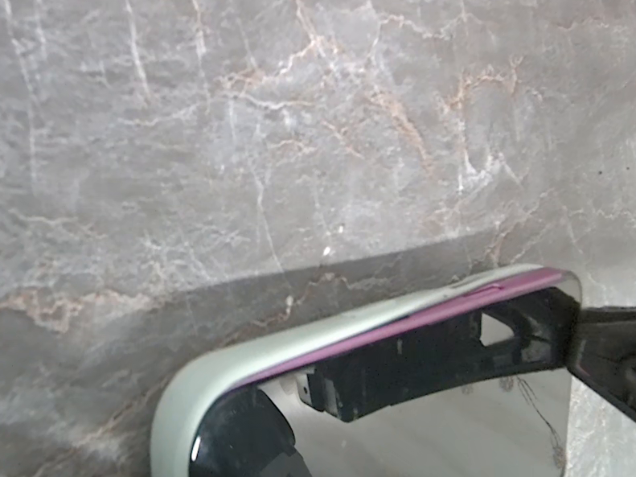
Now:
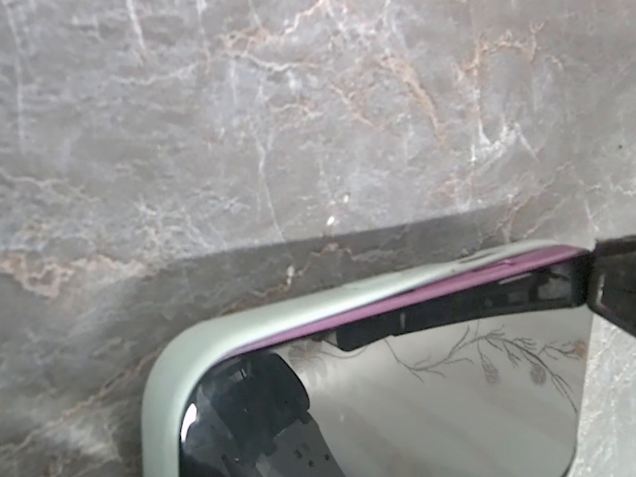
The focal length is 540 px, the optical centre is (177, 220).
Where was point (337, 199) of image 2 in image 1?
[332, 230]
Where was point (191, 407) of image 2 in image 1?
[199, 437]
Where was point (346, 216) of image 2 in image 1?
[341, 246]
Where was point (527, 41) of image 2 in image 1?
[507, 75]
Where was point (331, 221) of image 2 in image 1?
[327, 251]
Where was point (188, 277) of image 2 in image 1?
[192, 309]
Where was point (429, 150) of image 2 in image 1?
[419, 180]
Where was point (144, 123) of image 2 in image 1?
[148, 162]
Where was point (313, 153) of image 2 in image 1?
[309, 186]
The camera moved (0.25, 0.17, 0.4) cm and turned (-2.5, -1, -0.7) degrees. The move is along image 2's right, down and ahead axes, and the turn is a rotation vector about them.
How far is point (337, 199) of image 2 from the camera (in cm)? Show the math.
In image 1: (332, 230)
Lens distortion: small
Without the rotation = (332, 230) rotated by (2.5, 1, 0.7) degrees = (342, 208)
Parallax in y = 208 - 199 = 9 px, too small to triangulate
Estimated depth ≈ 12.4 cm
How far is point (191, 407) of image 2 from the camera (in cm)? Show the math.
In image 1: (199, 437)
Lens distortion: small, but non-square pixels can throw off triangulation
Estimated depth ≈ 9.2 cm
